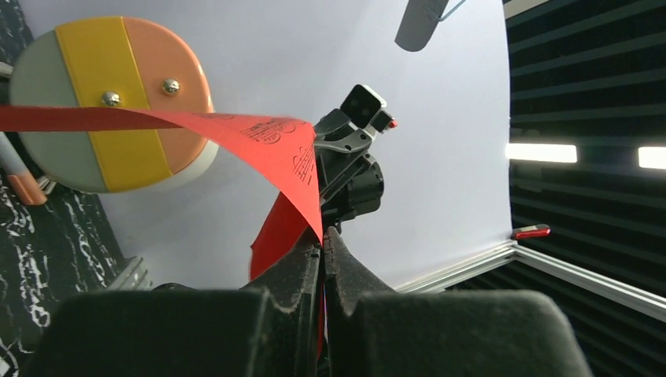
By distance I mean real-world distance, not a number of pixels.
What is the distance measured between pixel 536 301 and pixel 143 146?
1.609 ft

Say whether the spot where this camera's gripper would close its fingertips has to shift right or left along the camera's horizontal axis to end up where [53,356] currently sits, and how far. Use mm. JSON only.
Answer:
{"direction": "left", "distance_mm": 22}

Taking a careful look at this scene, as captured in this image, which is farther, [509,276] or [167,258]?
[509,276]

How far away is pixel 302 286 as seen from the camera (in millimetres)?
81

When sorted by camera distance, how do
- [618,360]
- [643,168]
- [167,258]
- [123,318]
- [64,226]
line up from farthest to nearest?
[618,360], [643,168], [167,258], [64,226], [123,318]

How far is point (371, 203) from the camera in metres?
0.48

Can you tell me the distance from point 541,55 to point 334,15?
234.8 cm

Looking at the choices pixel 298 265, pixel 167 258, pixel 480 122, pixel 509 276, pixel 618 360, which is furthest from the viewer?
pixel 509 276

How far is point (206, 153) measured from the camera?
1.721 feet

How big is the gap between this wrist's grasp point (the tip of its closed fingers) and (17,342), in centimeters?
39.3

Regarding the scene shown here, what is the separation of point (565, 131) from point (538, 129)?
0.22 meters

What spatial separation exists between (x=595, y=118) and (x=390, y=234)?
85.57 inches

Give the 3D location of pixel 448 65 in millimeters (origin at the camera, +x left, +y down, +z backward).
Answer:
(-280, -291, -779)

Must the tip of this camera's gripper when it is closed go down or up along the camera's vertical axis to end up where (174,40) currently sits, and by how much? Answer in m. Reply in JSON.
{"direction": "up", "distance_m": 0.223}

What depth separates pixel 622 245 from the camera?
224.8 centimetres

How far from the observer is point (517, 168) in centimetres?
287.7

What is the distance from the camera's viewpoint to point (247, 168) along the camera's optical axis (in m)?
0.74

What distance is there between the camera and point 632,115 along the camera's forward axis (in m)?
2.00

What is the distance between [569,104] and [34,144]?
2.86 meters

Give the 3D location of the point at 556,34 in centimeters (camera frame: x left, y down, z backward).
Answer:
(-155.4, -106.2, -226.9)

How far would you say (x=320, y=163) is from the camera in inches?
13.41

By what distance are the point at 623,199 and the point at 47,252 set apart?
2.88 meters

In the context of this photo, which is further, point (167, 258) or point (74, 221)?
point (167, 258)

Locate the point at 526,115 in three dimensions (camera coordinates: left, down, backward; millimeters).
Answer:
(-1588, -604, -2675)

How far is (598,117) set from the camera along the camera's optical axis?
85.91 inches

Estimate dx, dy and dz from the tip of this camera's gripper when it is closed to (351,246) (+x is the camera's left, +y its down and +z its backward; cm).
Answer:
(-6.3, 11.5, -68.2)

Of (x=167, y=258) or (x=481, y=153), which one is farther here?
(x=481, y=153)
